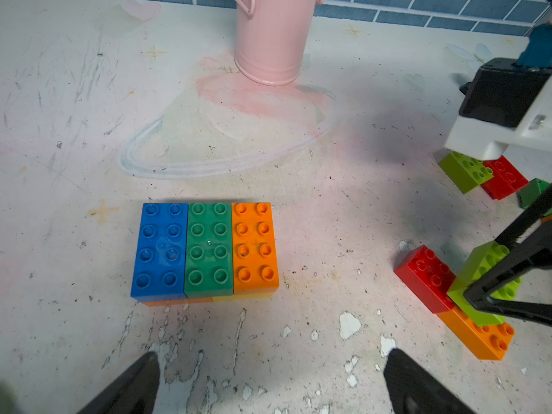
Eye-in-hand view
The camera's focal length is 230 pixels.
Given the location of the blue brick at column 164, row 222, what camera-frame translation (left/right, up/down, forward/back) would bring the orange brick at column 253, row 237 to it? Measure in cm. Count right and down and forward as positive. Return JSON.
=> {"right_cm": -6.5, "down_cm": -1.1, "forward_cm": -0.5}
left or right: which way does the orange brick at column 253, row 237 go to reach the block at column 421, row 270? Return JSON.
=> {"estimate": "right"}
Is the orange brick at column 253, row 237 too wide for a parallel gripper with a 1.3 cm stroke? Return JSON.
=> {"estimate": true}
